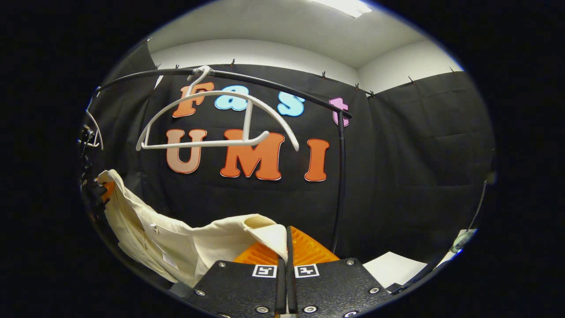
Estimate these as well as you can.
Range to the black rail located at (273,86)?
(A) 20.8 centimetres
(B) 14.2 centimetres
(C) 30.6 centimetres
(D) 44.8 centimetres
C
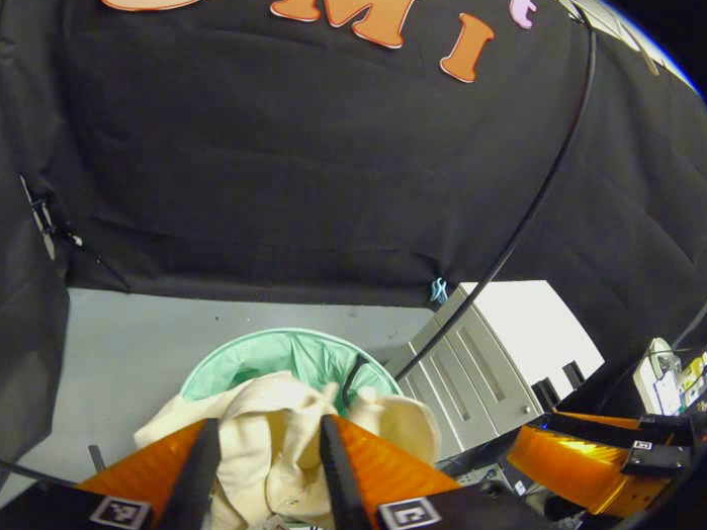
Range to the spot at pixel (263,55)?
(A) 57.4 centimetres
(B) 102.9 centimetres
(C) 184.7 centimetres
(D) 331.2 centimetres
A
